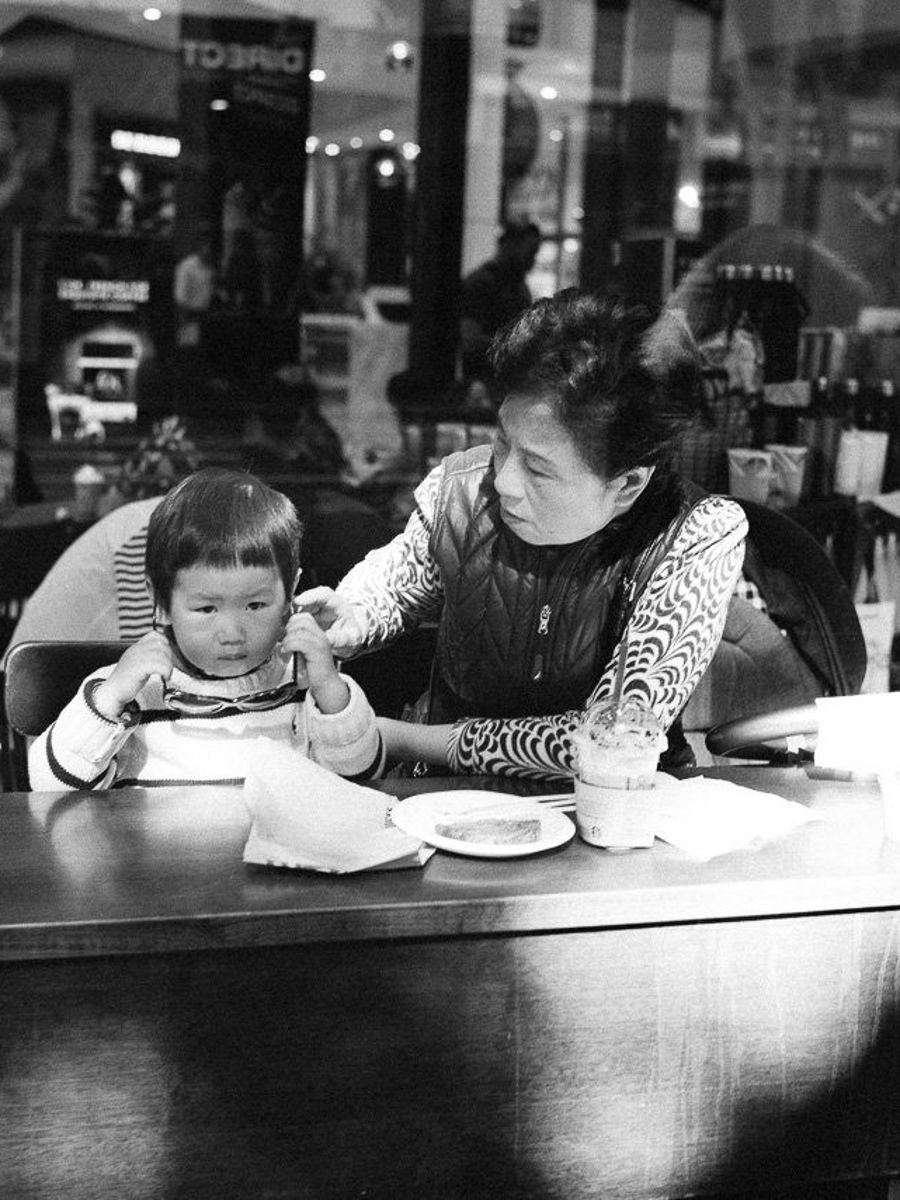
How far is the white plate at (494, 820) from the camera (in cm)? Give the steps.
Opposite edges: (393, 823), (573, 823)
Actual size ≈ 21.5 cm
Size in pixels = 573 - 393 = 180 px
Focal length ≈ 1590 px
Depth = focal length * actual size / size in pixels = 1590 * 21.5 / 180 = 189.9 cm
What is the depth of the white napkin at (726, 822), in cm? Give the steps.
Opposite edges: (657, 788), (820, 818)
Actual size ≈ 20.1 cm
Size in pixels = sqrt((820 - 657)^2 + (818 - 788)^2) = 166 px
Depth = focal length * actual size / size in pixels = 1590 * 20.1 / 166 = 192.5 cm
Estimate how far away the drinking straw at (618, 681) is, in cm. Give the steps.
Opposite edges: (626, 638), (614, 724)
Actual size ≈ 12.4 cm
Size in pixels = sqrt((626 - 614)^2 + (724 - 638)^2) = 87 px
Depth = focal length * actual size / size in pixels = 1590 * 12.4 / 87 = 226.6 cm
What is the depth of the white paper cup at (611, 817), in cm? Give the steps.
Opposite edges: (575, 813), (655, 813)
Actual size ≈ 9.2 cm
Size in pixels = 655 - 575 = 80 px
Depth = focal length * actual size / size in pixels = 1590 * 9.2 / 80 = 182.8 cm
